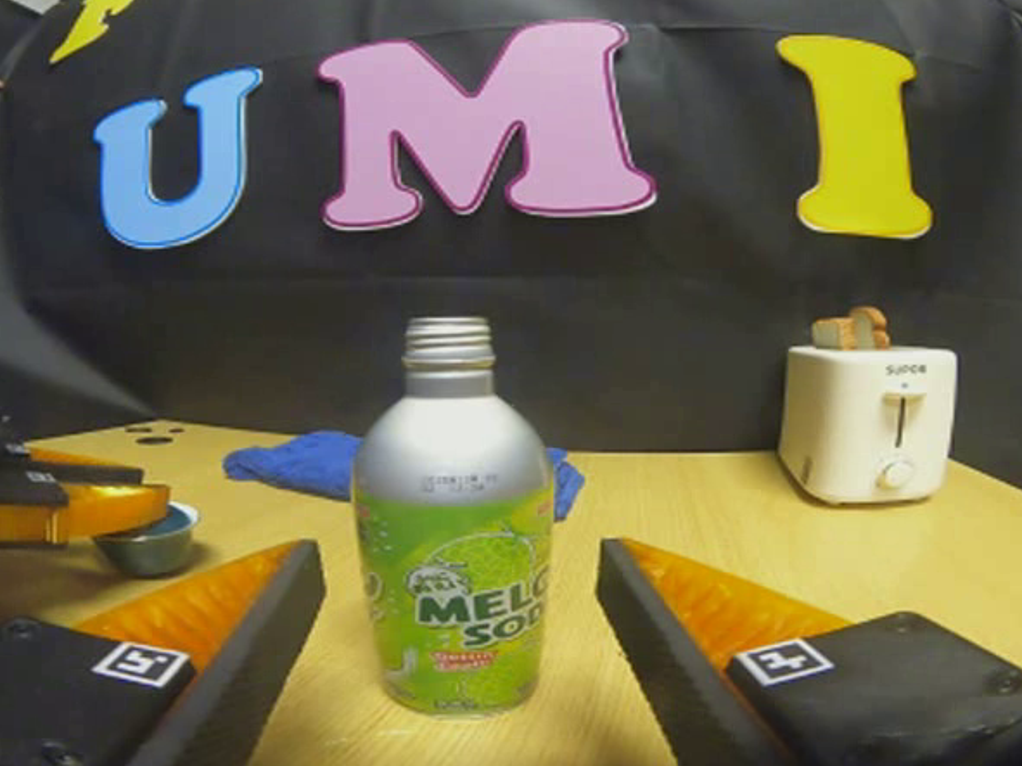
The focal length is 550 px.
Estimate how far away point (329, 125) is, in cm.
63.1
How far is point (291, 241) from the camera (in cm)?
67.2
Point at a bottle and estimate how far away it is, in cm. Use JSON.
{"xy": [452, 481], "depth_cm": 16.1}
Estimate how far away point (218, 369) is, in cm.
73.5
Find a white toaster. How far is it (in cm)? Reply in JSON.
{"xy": [867, 417], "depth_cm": 35.8}
